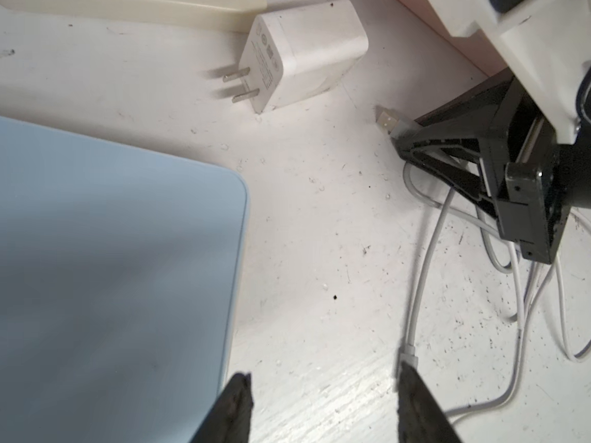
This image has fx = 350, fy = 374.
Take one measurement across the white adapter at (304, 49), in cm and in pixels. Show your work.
True size ~ 8.1 cm
Edges: (225, 76), (364, 29)
Apparent size = sqrt((364 - 225)**2 + (76 - 29)**2) = 147 px
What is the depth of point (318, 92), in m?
0.221
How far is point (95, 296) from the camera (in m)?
0.132
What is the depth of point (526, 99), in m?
0.174
